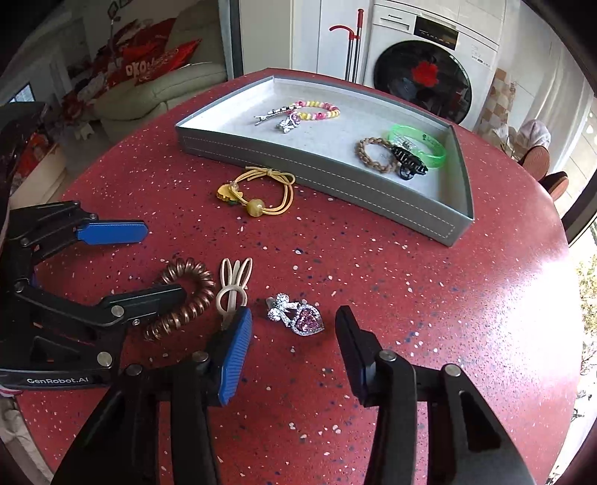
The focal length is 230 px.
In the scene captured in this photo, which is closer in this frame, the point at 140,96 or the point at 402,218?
the point at 402,218

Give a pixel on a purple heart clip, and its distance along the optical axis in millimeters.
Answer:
(299, 317), 124 millimeters

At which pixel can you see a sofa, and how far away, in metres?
[157,93], 0.654 metres

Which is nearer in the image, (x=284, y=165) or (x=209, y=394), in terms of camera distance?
(x=209, y=394)

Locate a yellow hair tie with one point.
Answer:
[258,194]

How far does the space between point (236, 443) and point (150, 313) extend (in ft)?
0.283

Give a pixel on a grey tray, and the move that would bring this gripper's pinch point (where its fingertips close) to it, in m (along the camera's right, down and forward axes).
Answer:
(325,170), offset (0.024, -0.100, 0.034)

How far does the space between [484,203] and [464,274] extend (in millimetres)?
126

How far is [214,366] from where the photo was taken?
73mm

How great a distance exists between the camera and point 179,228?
16.6 cm

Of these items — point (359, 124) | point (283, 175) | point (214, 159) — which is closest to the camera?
point (283, 175)

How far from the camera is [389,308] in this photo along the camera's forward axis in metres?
0.134

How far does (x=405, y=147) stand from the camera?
0.209 meters

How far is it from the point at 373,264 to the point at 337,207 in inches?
2.19

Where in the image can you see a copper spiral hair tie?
(187, 295)

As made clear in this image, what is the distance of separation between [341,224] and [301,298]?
0.217 ft

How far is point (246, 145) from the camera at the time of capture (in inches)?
6.92

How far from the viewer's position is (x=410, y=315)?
13.2cm

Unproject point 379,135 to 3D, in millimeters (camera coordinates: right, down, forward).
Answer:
(107, -146, 239)

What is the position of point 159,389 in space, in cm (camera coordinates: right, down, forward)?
(-4.7, 4.8, 6.1)

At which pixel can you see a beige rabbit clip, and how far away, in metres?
[233, 287], 0.137 metres

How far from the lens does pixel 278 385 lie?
111 millimetres

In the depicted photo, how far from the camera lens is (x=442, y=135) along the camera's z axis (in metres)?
0.242
